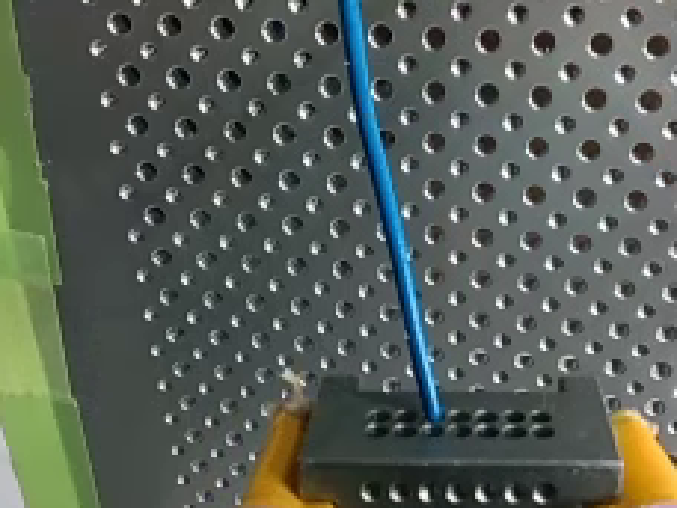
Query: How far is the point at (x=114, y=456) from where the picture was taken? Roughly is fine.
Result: The camera is 47cm from the point at (x=114, y=456).
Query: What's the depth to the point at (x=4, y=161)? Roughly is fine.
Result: 40cm from the camera.
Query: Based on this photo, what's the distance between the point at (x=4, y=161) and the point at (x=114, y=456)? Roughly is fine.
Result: My estimate is 16cm.
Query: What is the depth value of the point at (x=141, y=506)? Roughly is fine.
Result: Maybe 48cm.
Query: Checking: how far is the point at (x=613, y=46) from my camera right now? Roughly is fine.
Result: The camera is 32cm from the point at (x=613, y=46).
